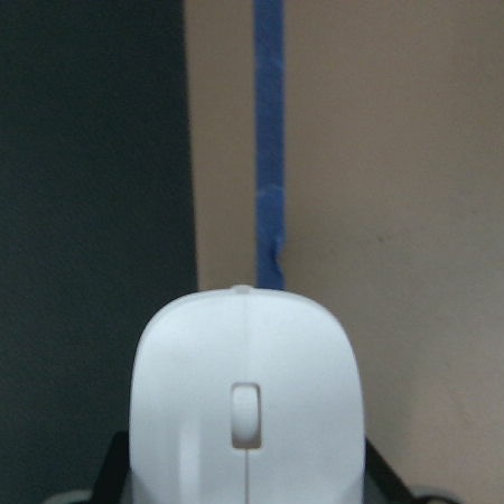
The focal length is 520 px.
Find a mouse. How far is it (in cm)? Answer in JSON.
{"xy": [248, 408], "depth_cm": 12.5}
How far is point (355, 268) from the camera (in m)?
0.187
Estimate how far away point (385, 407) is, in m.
0.195
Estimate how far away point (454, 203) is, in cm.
18.5
